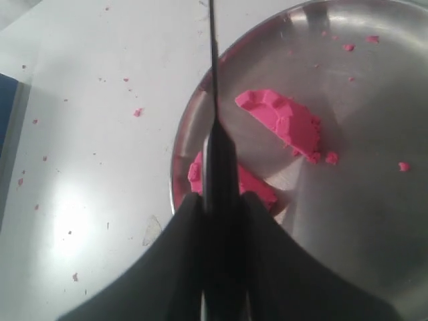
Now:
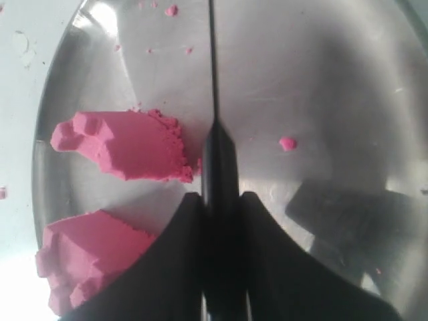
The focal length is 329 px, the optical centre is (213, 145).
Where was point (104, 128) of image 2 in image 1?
[286, 108]
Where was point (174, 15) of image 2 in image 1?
[349, 51]
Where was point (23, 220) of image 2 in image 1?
[155, 139]
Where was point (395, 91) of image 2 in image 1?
out of view
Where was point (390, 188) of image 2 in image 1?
out of view
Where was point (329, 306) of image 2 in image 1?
on the gripper
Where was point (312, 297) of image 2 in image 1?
on the gripper
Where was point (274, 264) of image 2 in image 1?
on the gripper
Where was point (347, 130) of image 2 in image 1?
out of view
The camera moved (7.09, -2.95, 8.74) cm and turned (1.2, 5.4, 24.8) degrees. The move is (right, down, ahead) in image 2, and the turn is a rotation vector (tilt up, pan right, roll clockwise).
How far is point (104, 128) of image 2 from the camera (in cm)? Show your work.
Match in image 1: (286, 108)
Lens distortion: small
Corrected for the turn = (286, 108) rotated by (-1.2, -5.4, -24.8) degrees = (235, 95)
Shift in x = 235 − 104 = 131 px
Pixels from centre = 235 − 213 = 22 px
Depth = (focal length × move right − pixels from centre × move ahead) ÷ shift = (329 × 7.09 − 22 × 8.74) ÷ 131 = (2332.61 − 192.28) ÷ 131 = 2140.33 ÷ 131 = 16.3 cm
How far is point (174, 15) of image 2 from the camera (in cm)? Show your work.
Match in image 1: (349, 51)
Lens distortion: small
Corrected for the turn = (349, 51) rotated by (-1.2, -5.4, -24.8) degrees = (266, 20)
Shift in x = 266 − 174 = 92 px
Pixels from centre = 266 − 213 = 53 px
Depth = (focal length × move right − pixels from centre × move ahead) ÷ shift = (329 × 7.09 − 53 × 8.74) ÷ 92 = (2332.61 − 463.22) ÷ 92 = 1869.39 ÷ 92 = 20.3 cm
